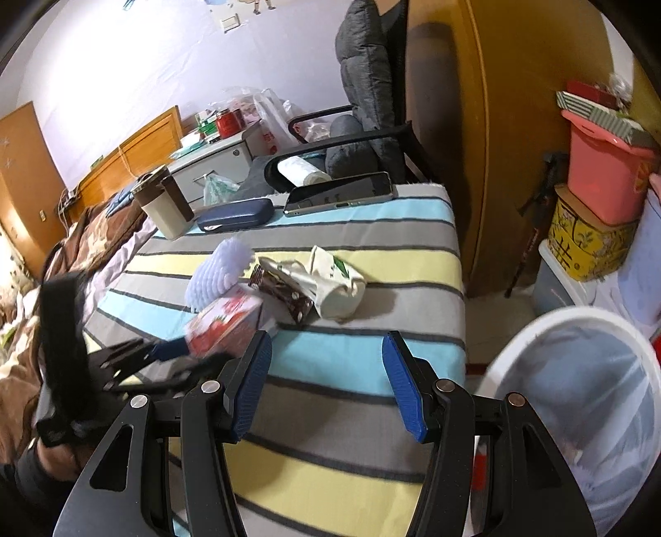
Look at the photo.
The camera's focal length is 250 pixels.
What's the camera's distance to the surface at [498, 92]? A rough figure will do.
roughly 31 cm

Estimate the true distance between the brown wrapper near [285, 293] and the surface at [338, 129]. A rough figure will do.
roughly 52 cm

Is the camera closer to the brown wrapper near [285, 293] than to the surface at [295, 396]? Return a boolean.
false

